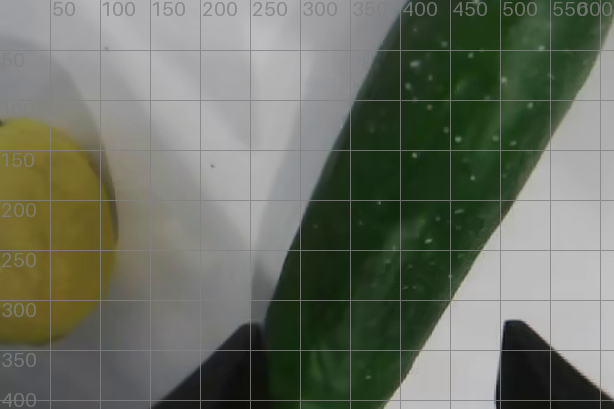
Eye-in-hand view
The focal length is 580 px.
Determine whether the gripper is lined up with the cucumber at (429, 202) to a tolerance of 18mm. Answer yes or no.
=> no
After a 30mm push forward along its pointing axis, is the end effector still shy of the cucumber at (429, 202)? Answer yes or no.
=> no
